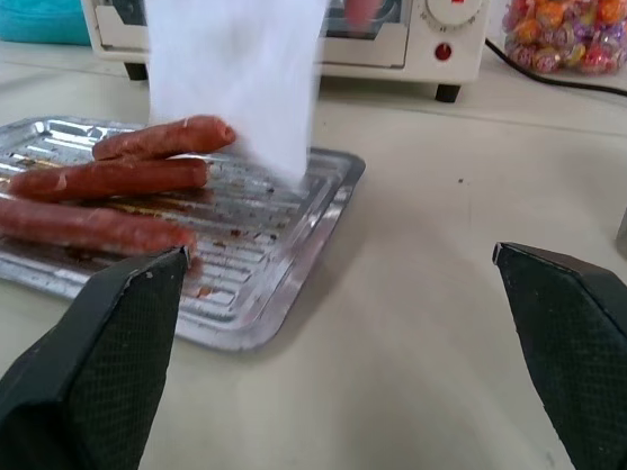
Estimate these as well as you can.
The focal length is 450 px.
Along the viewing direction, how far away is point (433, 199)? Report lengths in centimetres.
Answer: Point (433, 199) is at a depth of 22.9 centimeters.
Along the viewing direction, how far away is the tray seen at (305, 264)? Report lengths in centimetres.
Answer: The tray seen at (305, 264) is at a depth of 17.4 centimeters.
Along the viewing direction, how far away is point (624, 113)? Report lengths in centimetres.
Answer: Point (624, 113) is at a depth of 34.4 centimeters.
